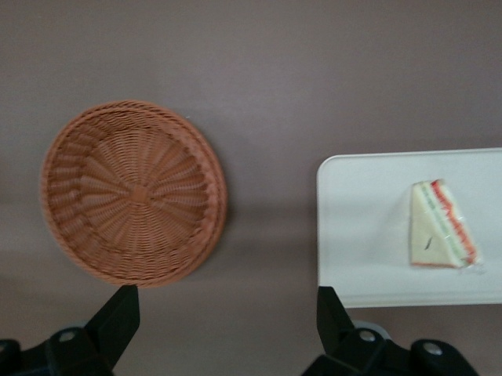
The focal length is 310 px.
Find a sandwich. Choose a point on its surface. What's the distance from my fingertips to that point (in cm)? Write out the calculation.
Where the fingertips would meet: at (230, 289), depth ≈ 16.3 cm
Sandwich: at (439, 227), depth ≈ 50.7 cm
Ahead = object depth - fingertip depth = 50.7 - 16.3 = 34.4 cm
Right of the fingertips ≈ 32.5 cm
Down from the fingertips ≈ 0.7 cm
Distance = sqrt(ahead^2 + right^2 + down^2) = sqrt(34.4^2 + 32.5^2 + 0.7^2) = 47.3 cm
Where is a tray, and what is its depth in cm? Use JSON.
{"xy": [353, 236], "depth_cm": 51.6}
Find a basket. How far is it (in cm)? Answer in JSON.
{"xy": [134, 192], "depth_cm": 50.8}
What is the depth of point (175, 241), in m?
0.516
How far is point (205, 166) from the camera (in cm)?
46.6
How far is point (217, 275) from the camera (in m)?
0.537
